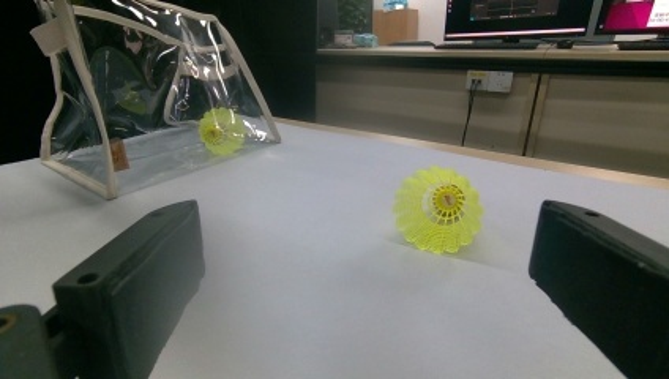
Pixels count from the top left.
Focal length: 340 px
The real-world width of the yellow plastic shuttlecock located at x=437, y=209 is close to 6.4 cm.
